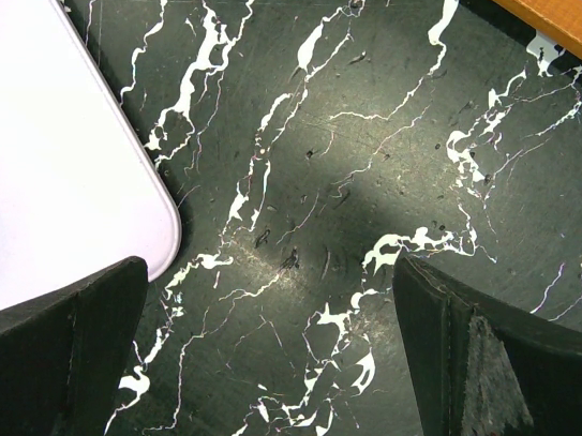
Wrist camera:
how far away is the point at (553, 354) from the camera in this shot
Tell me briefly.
About 6.3cm.
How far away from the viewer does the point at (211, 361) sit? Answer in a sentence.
Its depth is about 26.9cm.
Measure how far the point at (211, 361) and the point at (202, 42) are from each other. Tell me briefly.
Estimated: 19.7cm.
